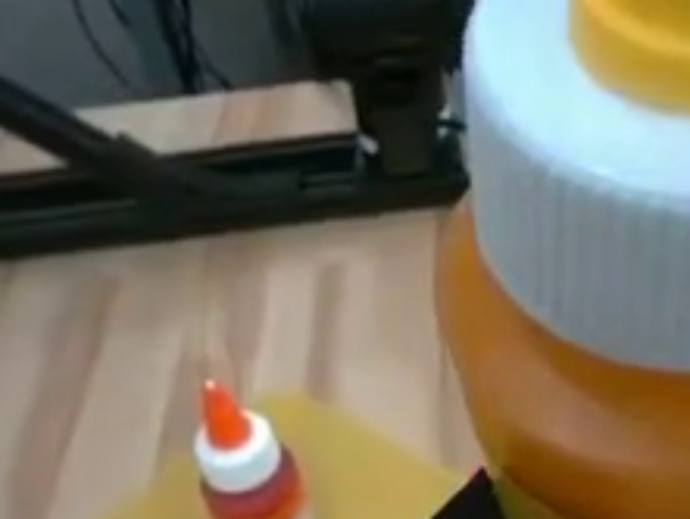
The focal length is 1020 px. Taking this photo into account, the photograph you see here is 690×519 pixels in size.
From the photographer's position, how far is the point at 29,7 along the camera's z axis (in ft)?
6.495

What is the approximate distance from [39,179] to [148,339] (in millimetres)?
172

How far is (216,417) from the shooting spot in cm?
36.2

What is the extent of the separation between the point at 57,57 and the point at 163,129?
1.289m

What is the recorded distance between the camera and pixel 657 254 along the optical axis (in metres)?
0.052

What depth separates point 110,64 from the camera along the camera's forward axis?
192.9cm

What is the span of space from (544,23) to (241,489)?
0.326m

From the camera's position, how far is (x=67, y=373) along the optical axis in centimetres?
57.7

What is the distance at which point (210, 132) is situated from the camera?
768 mm

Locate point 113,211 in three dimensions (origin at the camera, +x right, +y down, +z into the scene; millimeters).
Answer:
(-135, -28, 669)

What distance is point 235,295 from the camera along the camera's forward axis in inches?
23.84

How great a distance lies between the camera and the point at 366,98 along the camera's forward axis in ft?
2.022

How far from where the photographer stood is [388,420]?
1.635 feet

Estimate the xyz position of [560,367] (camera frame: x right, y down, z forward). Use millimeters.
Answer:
(14, 7, 63)

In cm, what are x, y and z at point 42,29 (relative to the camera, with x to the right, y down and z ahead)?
(-51.3, -39.8, 198.5)

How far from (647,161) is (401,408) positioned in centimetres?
45.9
